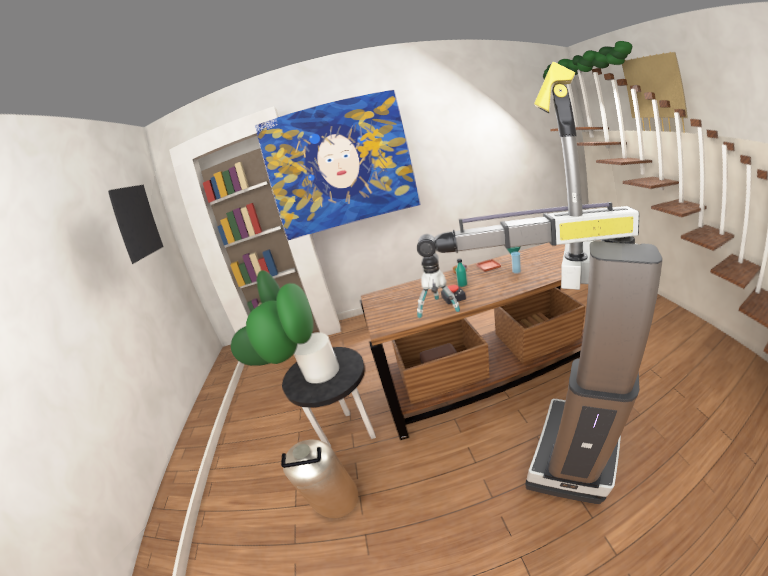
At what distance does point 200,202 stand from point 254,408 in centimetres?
218.2

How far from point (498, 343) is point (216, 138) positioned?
3306 millimetres

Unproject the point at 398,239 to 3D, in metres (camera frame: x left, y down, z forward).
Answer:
(-0.179, -0.599, 3.725)

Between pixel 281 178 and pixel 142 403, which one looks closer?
pixel 142 403

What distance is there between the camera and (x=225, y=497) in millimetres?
1643

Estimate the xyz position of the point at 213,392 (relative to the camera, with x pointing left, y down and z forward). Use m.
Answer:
(1.901, 1.165, 2.891)

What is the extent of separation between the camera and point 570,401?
0.956 meters

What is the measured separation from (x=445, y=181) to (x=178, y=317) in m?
3.589

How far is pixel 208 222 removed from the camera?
2.836 meters

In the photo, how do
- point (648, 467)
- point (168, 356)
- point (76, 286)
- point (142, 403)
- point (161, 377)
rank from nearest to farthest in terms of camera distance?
1. point (648, 467)
2. point (76, 286)
3. point (142, 403)
4. point (161, 377)
5. point (168, 356)

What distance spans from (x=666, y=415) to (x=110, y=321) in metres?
4.354

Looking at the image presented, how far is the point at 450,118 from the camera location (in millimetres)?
3251

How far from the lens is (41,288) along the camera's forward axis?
1.124m

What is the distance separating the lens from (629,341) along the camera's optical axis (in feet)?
2.422

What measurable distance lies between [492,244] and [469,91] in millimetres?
3235

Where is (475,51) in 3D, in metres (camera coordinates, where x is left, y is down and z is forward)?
(-1.165, -3.012, 2.935)

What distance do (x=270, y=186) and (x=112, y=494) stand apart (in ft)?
10.407

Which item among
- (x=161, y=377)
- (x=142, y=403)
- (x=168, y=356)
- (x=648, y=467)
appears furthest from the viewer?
(x=168, y=356)

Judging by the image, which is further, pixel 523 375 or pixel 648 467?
pixel 523 375

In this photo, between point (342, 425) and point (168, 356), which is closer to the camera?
point (342, 425)

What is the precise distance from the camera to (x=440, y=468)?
1.668 m

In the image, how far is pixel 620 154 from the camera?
8.225ft

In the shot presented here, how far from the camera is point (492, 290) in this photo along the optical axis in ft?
5.902
